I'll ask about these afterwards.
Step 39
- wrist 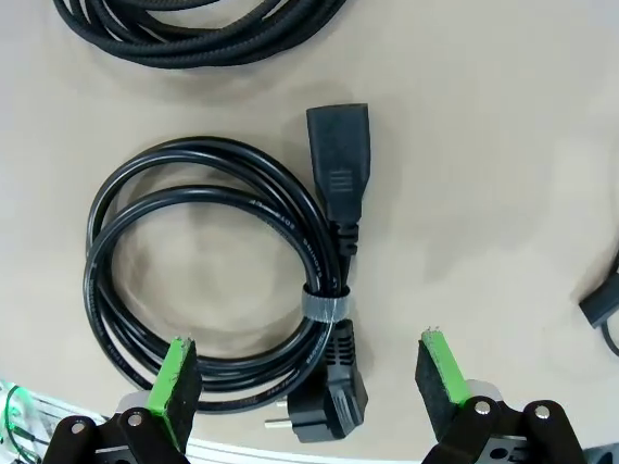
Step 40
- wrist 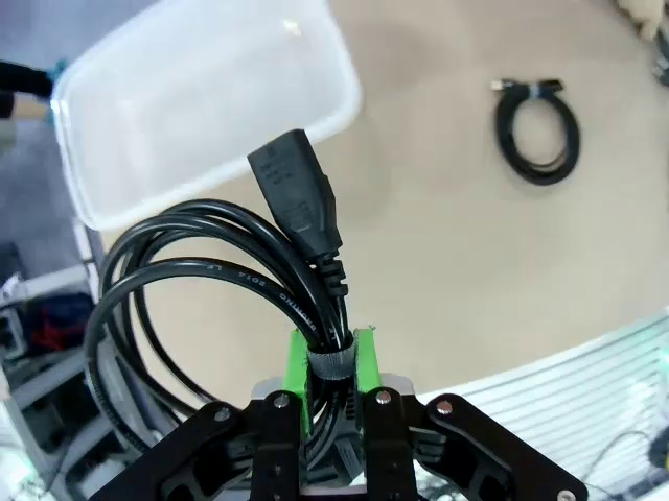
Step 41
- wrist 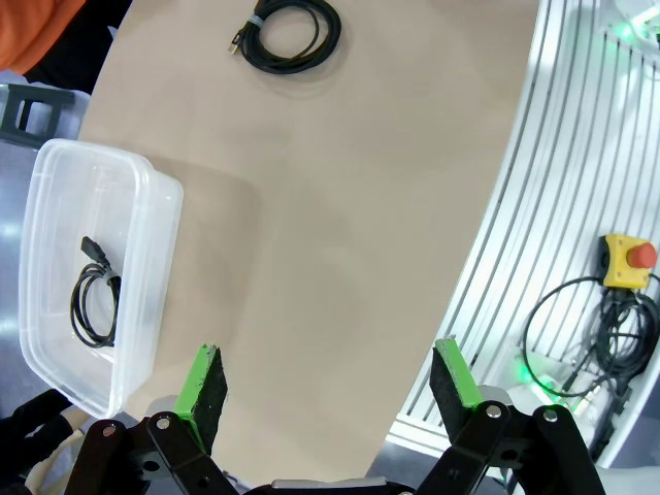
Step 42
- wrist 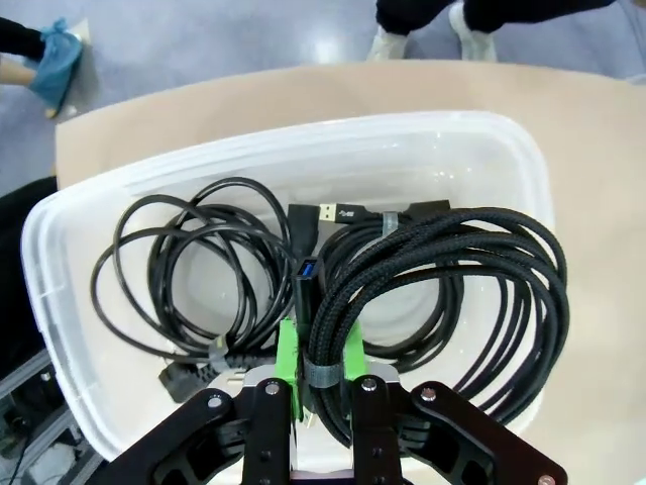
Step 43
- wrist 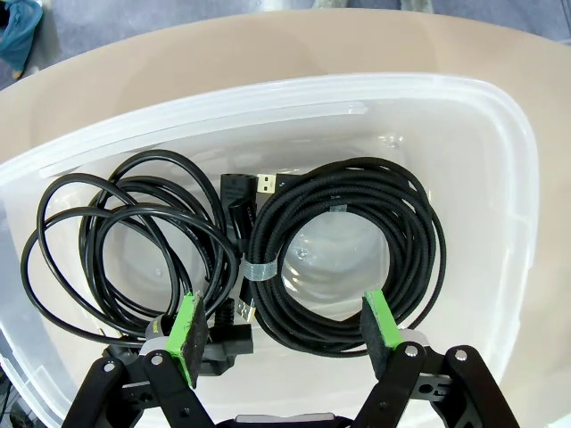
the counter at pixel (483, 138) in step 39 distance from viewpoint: 154 millimeters
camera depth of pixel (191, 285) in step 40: 479 millimeters
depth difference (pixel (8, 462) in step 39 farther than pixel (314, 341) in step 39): 246 millimeters
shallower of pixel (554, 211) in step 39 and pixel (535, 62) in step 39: pixel (535, 62) in step 39
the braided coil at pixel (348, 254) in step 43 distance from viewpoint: 237 millimeters
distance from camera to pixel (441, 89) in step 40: 407 millimeters
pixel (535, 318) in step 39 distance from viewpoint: 190 millimeters
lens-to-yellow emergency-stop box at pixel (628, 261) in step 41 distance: 430 millimeters
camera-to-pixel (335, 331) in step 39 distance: 175 millimeters
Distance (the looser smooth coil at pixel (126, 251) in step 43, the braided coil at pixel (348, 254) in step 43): 175 millimeters
